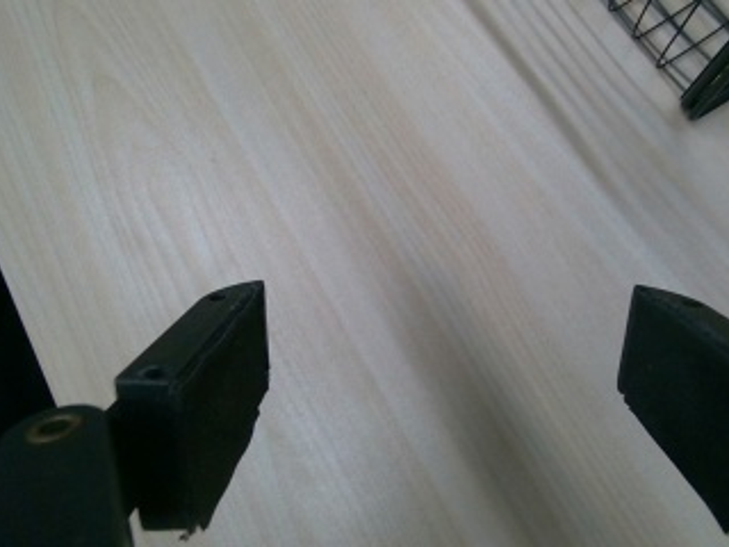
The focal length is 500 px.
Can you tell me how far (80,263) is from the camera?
194 millimetres

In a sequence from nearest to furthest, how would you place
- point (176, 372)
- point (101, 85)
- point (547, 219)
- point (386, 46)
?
1. point (176, 372)
2. point (547, 219)
3. point (386, 46)
4. point (101, 85)

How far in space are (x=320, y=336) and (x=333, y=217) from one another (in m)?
0.042

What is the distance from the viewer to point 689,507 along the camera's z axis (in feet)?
0.464

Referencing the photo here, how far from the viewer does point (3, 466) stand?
57 millimetres

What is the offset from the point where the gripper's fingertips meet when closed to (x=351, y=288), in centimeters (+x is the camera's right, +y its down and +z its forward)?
(-2.0, -0.1, 6.0)

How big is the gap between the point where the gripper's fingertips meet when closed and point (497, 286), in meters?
0.058

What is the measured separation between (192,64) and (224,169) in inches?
1.84

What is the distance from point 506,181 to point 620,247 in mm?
43

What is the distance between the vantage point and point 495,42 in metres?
0.174

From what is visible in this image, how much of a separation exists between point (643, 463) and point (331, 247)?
121mm

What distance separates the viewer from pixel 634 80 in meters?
0.162

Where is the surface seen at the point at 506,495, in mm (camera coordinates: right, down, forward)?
(45, 69, 152)

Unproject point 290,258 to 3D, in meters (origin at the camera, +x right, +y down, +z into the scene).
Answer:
(-0.026, -0.005, 0.178)

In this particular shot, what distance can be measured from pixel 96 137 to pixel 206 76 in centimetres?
5.0

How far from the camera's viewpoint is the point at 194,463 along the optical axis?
0.069m

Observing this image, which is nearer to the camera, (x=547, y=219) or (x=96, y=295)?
(x=547, y=219)

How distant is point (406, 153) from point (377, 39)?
0.047m

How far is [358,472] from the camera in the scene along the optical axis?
0.162 metres

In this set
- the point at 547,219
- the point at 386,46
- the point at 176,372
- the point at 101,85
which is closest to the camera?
the point at 176,372

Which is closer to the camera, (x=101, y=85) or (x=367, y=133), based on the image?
(x=367, y=133)

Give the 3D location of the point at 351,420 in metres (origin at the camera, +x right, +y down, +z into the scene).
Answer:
(-0.004, 0.049, 0.165)

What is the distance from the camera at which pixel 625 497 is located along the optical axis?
14.5 centimetres

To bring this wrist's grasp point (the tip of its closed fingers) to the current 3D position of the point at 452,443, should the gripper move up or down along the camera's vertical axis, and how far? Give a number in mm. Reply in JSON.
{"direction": "down", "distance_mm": 48}

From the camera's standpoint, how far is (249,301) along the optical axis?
0.089 m

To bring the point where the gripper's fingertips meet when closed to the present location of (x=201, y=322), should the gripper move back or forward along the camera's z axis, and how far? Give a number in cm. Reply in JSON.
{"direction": "back", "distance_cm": 3.0}

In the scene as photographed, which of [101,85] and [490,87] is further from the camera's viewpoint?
[101,85]
